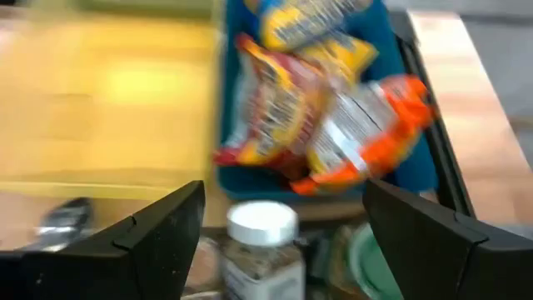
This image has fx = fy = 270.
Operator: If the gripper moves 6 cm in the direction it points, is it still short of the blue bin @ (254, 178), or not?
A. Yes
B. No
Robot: A.
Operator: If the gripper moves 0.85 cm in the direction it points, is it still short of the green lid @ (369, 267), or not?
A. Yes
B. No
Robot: A.
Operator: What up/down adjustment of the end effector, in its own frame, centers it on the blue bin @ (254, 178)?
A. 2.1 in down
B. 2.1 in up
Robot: A.
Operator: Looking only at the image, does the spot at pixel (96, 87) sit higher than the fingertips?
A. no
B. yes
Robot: B.
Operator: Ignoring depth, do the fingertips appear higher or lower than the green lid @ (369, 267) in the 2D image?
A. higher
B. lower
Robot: A.
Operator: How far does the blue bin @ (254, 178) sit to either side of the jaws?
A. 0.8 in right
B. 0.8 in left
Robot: B.
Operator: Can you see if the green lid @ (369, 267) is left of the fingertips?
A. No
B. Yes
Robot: A.
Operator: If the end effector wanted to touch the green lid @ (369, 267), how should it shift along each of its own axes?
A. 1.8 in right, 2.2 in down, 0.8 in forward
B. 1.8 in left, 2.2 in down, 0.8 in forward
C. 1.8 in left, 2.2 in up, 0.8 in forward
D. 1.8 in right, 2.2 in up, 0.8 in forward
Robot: A.
